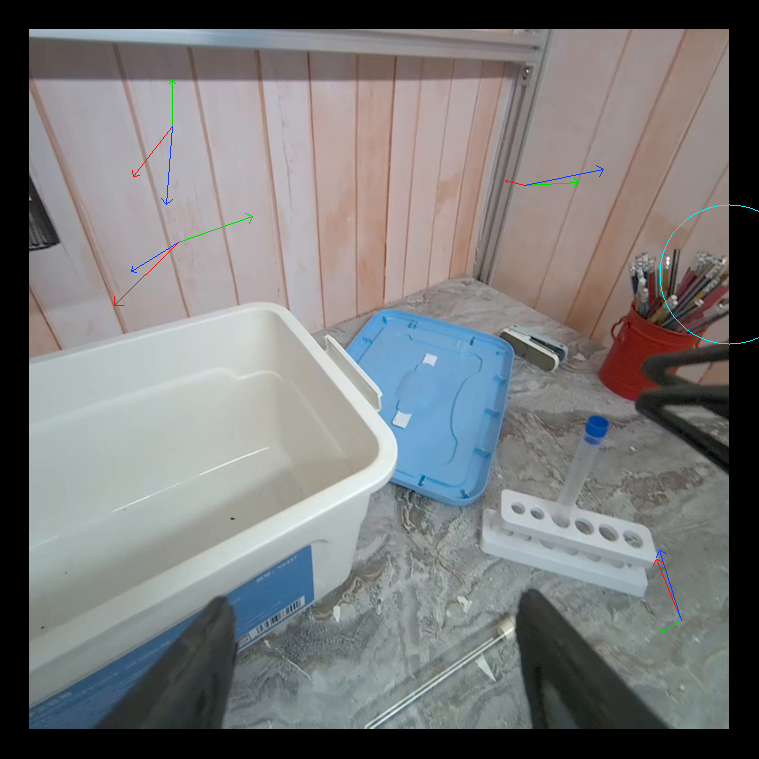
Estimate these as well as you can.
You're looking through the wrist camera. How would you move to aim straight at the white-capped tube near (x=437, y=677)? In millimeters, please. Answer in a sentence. Before approaching the white-capped tube near (x=437, y=677), the arm must first move 55 mm to the right and 255 mm down.
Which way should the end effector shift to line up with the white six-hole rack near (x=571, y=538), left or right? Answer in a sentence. With respect to the fingers, the white six-hole rack near (x=571, y=538) is located on the right.
